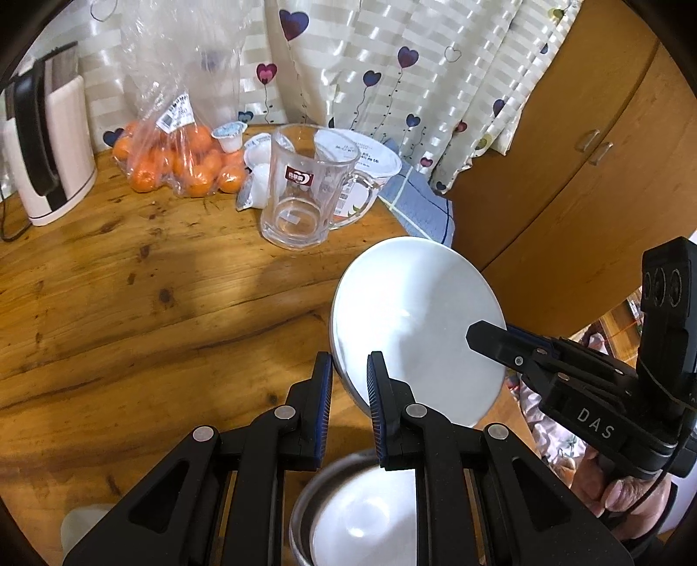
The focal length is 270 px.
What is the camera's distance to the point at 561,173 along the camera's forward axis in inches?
22.07

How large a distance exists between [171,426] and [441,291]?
22.8 centimetres

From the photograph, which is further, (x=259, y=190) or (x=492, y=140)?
(x=492, y=140)

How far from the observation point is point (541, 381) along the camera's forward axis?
0.317 ft

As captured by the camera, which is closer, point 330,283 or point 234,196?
point 330,283

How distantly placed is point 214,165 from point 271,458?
332 mm

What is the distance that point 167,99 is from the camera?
197mm

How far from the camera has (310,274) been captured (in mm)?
282

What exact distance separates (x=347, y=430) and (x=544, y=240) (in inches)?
33.46

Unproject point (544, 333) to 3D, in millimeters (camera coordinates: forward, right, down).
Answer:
(764, 711, 148)

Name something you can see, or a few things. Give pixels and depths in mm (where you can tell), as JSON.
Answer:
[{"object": "kettle", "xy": [48, 143]}, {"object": "wooden cabinet", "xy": [566, 153]}, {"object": "glass mug", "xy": [305, 192]}, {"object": "white plate", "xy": [414, 330], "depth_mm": 171}, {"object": "wooden table", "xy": [130, 305], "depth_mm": 193}]

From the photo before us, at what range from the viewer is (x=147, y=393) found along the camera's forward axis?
0.538 feet

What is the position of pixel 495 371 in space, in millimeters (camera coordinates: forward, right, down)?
(142, 92, 49)

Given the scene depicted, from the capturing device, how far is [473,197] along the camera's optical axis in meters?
0.845

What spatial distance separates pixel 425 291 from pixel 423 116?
29.68 inches

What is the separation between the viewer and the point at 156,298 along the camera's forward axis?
0.208 metres

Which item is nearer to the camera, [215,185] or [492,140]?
[215,185]

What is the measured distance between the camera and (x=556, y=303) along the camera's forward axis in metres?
0.706
